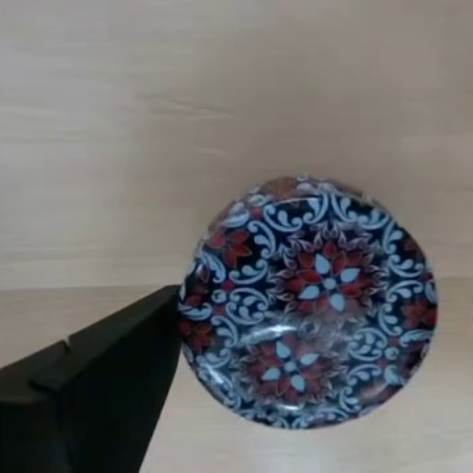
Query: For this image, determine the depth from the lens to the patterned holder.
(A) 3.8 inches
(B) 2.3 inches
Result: (A) 3.8 inches
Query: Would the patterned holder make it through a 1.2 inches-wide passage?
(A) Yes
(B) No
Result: (B) No
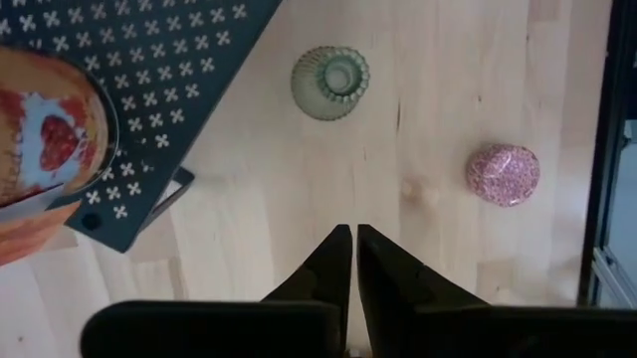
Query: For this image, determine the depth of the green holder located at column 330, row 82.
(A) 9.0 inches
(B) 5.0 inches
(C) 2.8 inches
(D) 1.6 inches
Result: (A) 9.0 inches
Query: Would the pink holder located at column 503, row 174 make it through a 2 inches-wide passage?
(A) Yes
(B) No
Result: (B) No
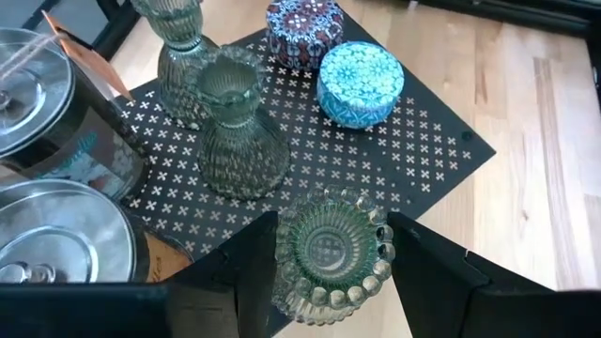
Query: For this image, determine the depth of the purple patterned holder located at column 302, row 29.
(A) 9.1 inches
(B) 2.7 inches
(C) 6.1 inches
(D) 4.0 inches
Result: (A) 9.1 inches
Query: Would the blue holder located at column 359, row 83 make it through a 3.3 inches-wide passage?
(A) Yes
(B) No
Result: (A) Yes
